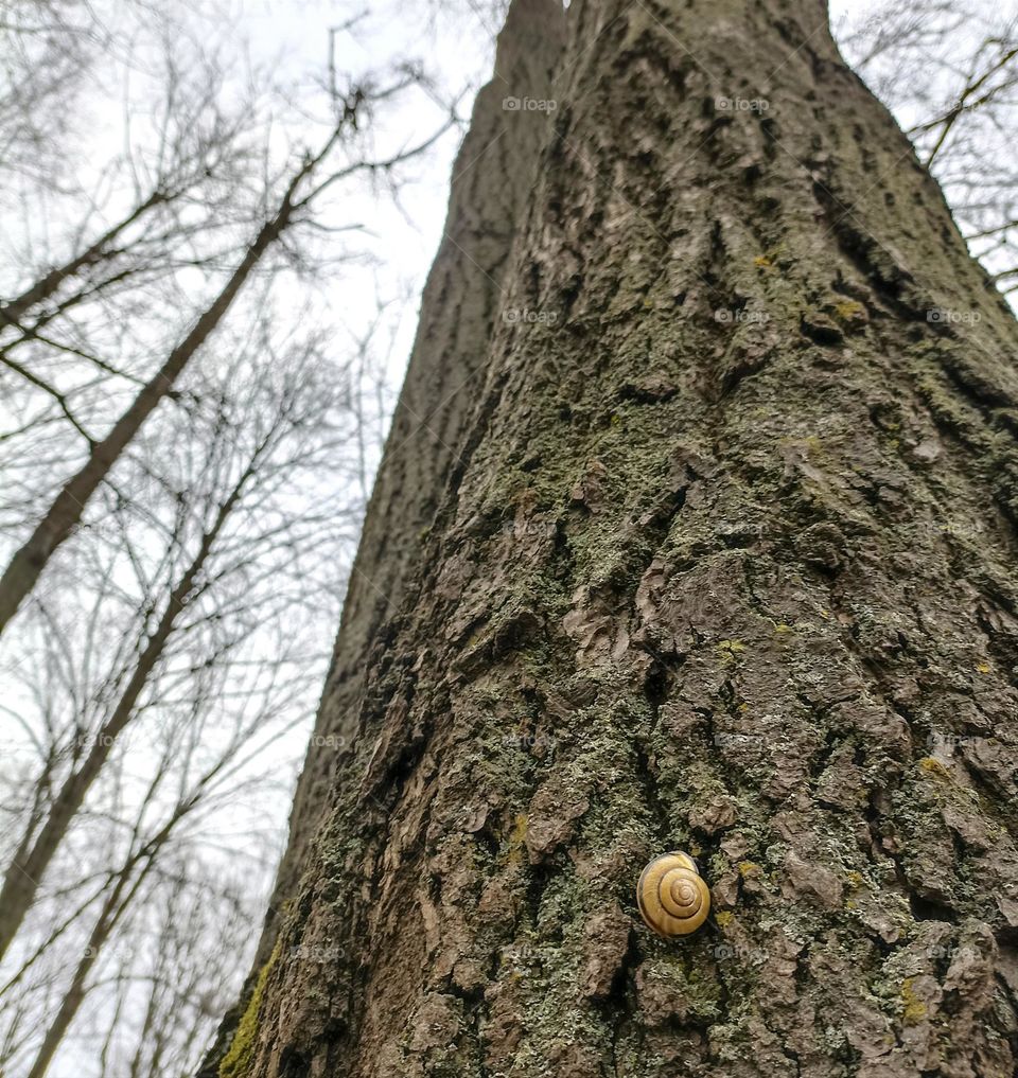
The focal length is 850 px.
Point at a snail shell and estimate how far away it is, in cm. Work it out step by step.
Pixel: (673, 895)
Edges: (666, 853), (679, 935)
Size in pixels = sqrt((679 - 666)**2 + (935 - 853)**2) = 83 px
Physical size ~ 2.1 cm
Distance from the camera = focal length * physical size / size in pixels = 850 * 2.1 / 83 = 21.5 cm
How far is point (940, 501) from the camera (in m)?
0.300
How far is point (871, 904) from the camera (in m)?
0.214
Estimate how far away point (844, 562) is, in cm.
27.9
